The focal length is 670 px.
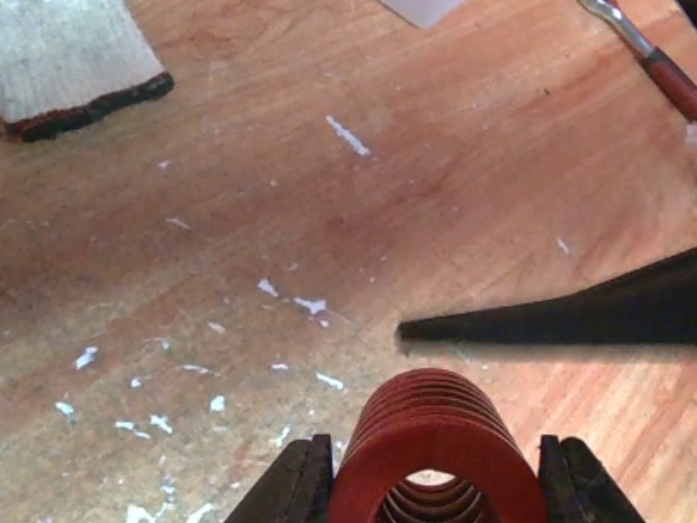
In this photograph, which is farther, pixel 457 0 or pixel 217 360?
pixel 457 0

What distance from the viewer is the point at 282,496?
0.246ft

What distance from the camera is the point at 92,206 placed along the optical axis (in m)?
0.265

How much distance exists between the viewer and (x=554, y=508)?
7.7 cm

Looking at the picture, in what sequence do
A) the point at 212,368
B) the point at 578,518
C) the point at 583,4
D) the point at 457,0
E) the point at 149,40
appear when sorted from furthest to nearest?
the point at 583,4, the point at 457,0, the point at 149,40, the point at 212,368, the point at 578,518

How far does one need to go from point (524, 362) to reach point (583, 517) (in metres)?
0.276

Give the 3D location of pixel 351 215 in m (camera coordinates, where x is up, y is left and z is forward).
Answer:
(0.022, -0.002, 0.316)

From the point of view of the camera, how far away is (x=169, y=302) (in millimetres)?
267

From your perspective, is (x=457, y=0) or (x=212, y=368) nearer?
(x=212, y=368)

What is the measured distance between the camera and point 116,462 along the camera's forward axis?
24.1 centimetres

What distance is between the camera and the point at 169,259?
27.2 cm

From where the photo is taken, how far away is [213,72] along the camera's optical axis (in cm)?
30.7

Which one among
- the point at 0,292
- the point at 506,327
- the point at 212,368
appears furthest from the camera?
the point at 212,368

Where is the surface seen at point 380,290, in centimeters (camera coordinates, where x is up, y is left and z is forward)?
(-1.3, -1.6, 31.0)

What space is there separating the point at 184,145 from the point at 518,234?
0.180 meters

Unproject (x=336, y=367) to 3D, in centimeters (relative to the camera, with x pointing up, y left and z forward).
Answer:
(-4.5, 0.4, 28.8)

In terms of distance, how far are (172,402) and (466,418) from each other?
0.620 ft

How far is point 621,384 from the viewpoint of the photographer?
358 millimetres

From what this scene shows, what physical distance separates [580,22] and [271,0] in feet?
0.784

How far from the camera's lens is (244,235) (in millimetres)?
288

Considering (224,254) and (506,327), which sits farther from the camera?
(224,254)

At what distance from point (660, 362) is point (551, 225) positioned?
0.348 ft

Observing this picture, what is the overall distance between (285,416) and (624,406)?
196 mm
